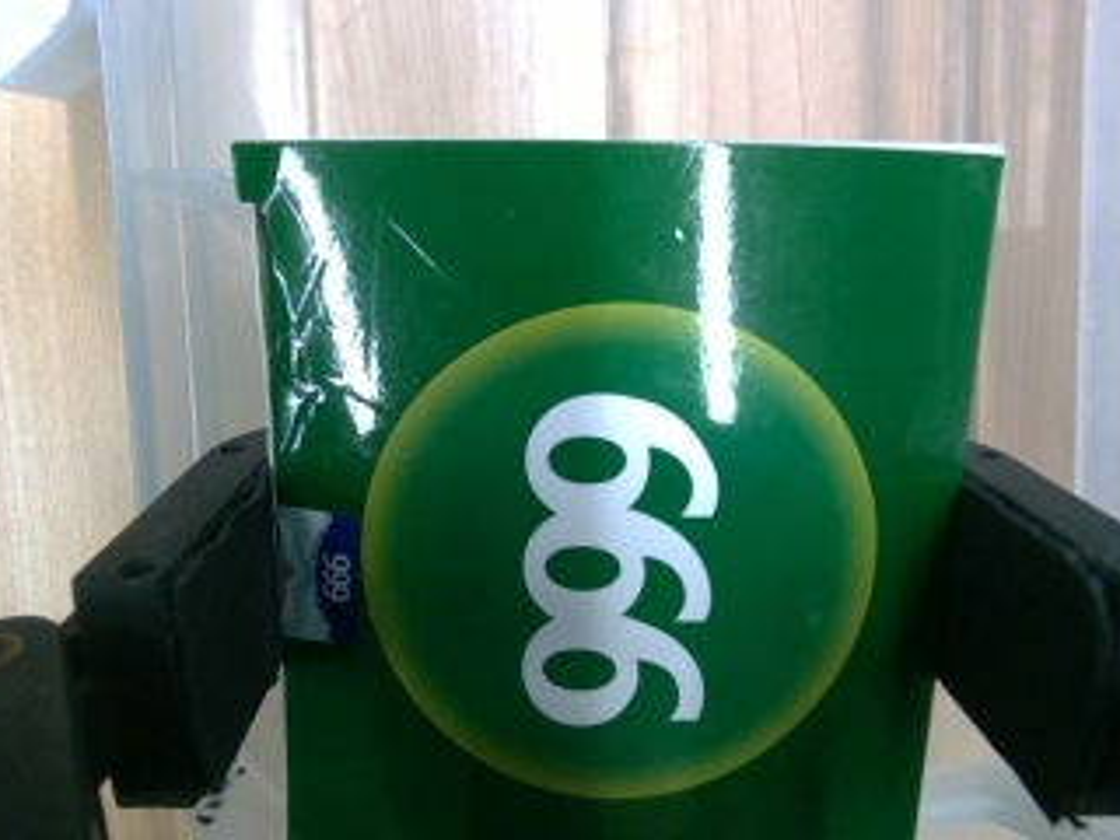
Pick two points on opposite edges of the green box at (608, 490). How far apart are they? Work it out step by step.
True size ≈ 7.2 cm
Edge pixels: (278, 490), (953, 490)
Size in the image = 953 − 278 = 675 px
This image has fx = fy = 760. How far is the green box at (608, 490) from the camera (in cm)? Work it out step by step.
Distance = focal length × true size / size in the image = 760 × 7.2 / 675 = 8.1 cm
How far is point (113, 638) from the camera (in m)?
0.06
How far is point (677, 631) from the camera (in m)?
0.08
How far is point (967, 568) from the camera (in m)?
0.08
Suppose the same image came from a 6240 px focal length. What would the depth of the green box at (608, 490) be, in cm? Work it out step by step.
Distance = focal length × true size / size in the image = 6240 × 7.2 / 675 = 66.6 cm
